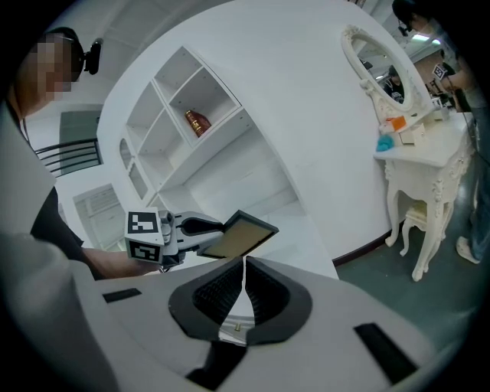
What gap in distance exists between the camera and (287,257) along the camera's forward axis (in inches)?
12.68

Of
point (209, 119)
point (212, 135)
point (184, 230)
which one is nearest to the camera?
point (184, 230)

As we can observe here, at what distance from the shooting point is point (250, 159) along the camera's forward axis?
0.673m

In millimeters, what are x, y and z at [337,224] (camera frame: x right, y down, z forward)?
(630, 167, 654)

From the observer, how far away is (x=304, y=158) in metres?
0.586

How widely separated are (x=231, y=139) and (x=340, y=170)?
663 mm

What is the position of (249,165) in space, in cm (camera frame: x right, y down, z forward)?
(3.3, -20.5, 68.5)

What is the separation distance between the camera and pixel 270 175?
0.673 metres

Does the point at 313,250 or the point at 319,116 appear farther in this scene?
the point at 319,116

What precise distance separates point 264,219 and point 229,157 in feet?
1.450

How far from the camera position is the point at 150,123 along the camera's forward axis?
2.298 feet

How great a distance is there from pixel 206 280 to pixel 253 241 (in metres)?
0.274

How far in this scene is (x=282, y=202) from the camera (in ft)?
2.282

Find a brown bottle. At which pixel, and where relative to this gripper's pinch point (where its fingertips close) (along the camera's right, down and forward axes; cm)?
(196,120), offset (-24.5, -47.1, 41.1)

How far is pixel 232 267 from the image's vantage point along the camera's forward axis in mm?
90

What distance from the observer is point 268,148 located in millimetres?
625

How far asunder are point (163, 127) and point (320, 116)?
3.026 ft

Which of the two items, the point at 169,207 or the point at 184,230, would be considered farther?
the point at 169,207
